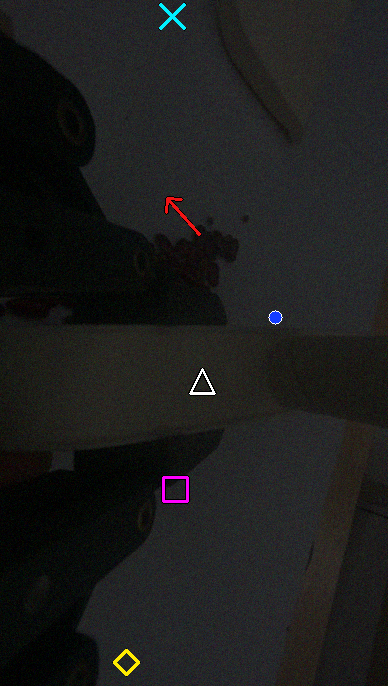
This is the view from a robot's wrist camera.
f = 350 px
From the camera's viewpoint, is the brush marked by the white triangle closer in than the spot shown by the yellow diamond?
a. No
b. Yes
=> b. Yes
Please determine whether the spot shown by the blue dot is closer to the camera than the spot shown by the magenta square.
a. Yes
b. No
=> b. No
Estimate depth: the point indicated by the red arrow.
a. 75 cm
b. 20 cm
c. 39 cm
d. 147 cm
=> b. 20 cm
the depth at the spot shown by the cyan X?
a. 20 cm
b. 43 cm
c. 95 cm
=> a. 20 cm
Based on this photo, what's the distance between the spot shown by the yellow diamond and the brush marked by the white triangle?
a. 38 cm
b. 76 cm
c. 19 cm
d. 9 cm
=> c. 19 cm
